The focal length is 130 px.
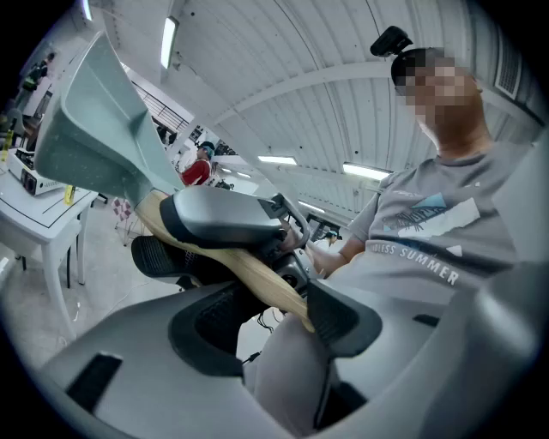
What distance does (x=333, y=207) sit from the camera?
165.14 inches

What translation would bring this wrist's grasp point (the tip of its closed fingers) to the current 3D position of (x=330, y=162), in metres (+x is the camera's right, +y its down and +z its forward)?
(1.168, -1.271, 2.337)

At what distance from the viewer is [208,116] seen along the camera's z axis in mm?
2831

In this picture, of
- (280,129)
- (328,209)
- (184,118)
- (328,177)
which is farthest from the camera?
(184,118)

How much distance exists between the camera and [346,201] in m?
3.468

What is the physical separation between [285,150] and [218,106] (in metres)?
1.975

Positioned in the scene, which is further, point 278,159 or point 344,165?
point 278,159

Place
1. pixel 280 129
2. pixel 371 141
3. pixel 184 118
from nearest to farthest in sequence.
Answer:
pixel 371 141, pixel 280 129, pixel 184 118

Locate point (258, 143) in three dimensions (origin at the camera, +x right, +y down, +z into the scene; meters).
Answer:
(-0.430, -2.144, 3.276)

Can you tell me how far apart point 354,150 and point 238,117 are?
8.499 feet

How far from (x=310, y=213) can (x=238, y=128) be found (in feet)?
12.418

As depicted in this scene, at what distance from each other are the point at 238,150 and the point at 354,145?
349.5 centimetres

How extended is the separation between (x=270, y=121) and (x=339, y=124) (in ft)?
4.483

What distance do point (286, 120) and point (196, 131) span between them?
6634 millimetres

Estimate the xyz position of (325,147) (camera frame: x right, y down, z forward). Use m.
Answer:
(0.950, -1.353, 2.129)

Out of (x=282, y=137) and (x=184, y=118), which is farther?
(x=184, y=118)

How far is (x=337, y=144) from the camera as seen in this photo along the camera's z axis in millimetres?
1874

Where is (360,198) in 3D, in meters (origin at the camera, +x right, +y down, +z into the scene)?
(2.170, -0.561, 2.886)

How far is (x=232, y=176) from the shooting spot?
5.501 metres

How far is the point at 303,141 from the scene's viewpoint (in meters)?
2.321

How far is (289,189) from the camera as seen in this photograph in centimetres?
462.5

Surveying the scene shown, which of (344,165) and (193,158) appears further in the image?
(193,158)

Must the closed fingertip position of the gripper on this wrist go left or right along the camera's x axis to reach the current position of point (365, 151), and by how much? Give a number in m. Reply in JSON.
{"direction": "right", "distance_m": 1.411}

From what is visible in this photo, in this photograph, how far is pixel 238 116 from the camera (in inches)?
96.65

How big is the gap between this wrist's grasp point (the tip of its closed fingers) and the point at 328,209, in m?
4.556

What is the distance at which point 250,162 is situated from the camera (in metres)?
4.332
